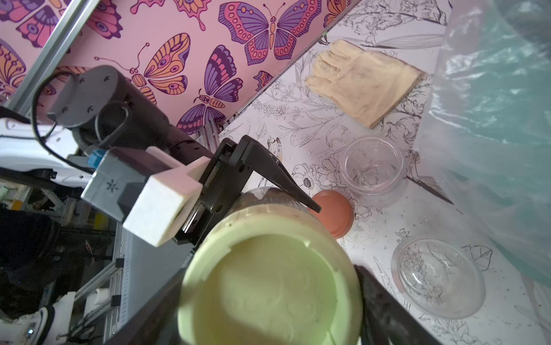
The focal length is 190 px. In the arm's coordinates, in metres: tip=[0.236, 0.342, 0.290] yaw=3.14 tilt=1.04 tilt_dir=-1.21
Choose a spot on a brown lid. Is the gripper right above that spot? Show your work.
Brown lid: at (335, 216)
Where the gripper would land: (363, 278)
Error right in the image ≈ -0.024 m
Error up in the image ≈ 0.091 m
Image right, in the arm's axes = (cos(yaw), sin(yaw)) = (cos(3.14), sin(3.14)) = (-1.000, 0.002)
Image up, in the arm's axes = (-sin(yaw), cos(yaw)) = (-0.002, -1.000)
Move = error right × image right + error up × image up = -0.024 × (-1.000, 0.002) + 0.091 × (-0.002, -1.000) = (0.024, -0.091) m
Target = tip + move = (0.236, 0.342) + (0.024, -0.091) = (0.260, 0.251) m
Distance to move = √(0.024² + (-0.091)²) = 0.094 m
Lined up (within 0.02 m)? 0.094 ≥ 0.02, so no
